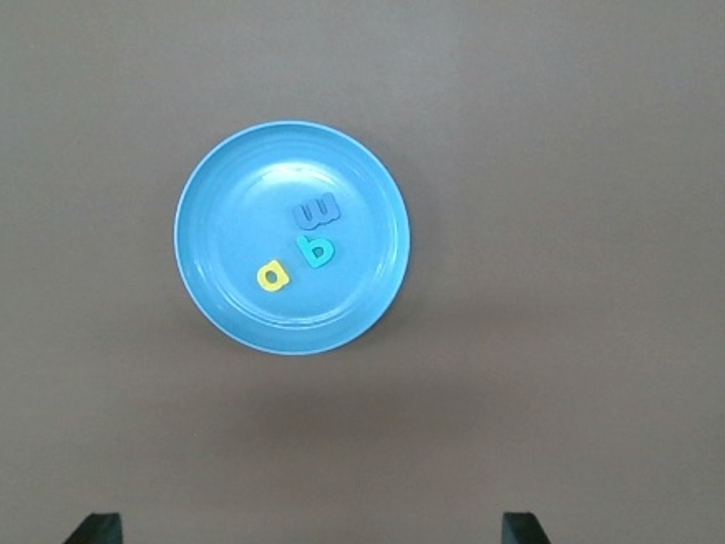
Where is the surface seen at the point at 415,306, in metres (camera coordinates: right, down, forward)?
(0.047, 0.030, 0.575)

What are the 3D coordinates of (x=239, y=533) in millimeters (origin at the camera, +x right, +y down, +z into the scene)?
(-118, 250, 608)

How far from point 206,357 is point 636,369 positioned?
392 millimetres

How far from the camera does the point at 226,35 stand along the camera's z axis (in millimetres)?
535

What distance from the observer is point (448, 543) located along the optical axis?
24.09 inches

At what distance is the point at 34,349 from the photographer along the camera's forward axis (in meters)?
0.576

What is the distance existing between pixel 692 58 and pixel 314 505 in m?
0.518

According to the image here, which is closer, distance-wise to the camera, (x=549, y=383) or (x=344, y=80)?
(x=344, y=80)

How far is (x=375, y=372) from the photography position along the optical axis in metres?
0.584

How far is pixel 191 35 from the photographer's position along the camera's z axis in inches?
21.06

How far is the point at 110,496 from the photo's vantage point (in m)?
0.600

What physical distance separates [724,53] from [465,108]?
0.222 m

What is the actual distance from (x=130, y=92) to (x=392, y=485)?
0.422m

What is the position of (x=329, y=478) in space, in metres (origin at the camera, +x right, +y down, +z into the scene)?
(-0.031, 0.194, 0.600)

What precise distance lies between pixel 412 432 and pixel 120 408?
270mm

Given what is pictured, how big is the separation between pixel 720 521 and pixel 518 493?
7.85 inches

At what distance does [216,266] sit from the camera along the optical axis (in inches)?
21.88

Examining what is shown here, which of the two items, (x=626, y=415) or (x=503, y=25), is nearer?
(x=503, y=25)

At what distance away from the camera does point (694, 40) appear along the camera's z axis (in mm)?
541

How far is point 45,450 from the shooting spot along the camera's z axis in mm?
592
